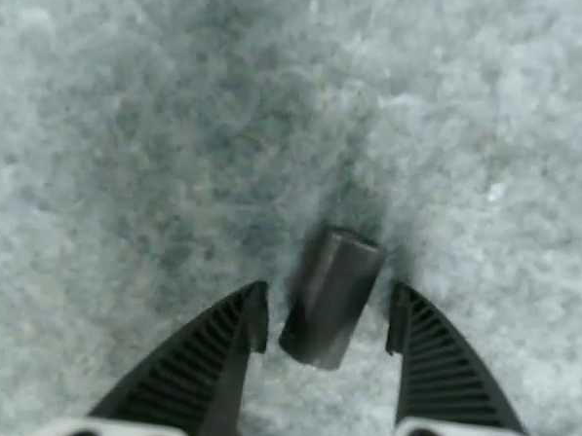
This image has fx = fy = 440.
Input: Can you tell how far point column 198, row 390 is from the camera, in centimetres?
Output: Around 8.6 centimetres
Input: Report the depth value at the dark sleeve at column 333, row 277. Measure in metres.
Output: Around 0.114 metres
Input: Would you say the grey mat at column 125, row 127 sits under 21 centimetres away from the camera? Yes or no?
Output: Yes
